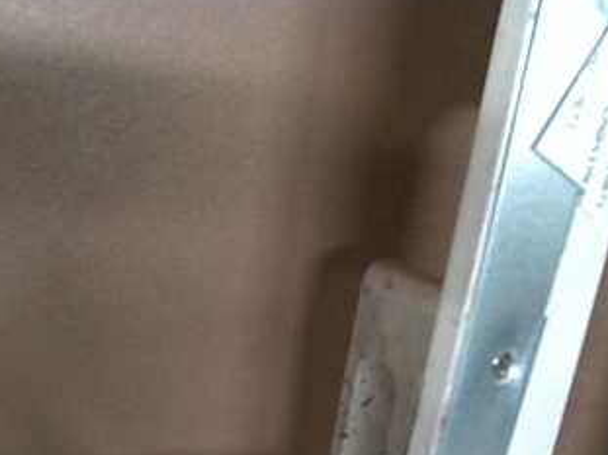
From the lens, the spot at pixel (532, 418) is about 13 centimeters away.
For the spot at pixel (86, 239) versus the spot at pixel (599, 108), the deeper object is the spot at pixel (86, 239).
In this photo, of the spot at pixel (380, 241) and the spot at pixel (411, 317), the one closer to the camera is the spot at pixel (411, 317).
